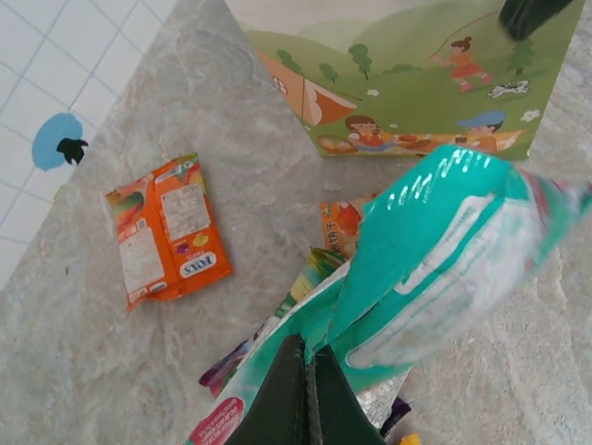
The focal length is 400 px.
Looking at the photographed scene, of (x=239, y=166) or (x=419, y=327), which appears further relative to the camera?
(x=239, y=166)

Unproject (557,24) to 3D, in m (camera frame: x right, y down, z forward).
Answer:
(0.144, -0.109, 0.215)

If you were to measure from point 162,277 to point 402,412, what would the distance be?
284mm

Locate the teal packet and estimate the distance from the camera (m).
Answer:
[434,256], 0.090 m

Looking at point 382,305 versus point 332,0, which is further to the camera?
point 332,0

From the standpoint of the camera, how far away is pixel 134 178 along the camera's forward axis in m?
0.541

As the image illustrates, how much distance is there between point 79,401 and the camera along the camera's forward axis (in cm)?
46.8

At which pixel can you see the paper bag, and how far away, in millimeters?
(404, 72), 266 millimeters

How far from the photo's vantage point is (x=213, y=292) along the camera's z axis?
1.466 feet

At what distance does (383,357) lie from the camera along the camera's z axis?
0.352 ft

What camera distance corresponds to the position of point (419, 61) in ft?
0.823

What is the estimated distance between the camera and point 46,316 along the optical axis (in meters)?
0.525

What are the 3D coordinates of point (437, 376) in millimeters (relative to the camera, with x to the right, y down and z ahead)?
(123, 133, 345)

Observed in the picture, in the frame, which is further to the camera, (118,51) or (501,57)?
(118,51)

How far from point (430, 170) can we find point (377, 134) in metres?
0.287

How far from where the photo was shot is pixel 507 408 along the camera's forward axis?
12.64 inches

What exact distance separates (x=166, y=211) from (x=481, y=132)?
0.341 meters

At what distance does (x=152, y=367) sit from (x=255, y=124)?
30.6cm

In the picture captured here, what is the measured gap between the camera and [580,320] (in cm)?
32.0
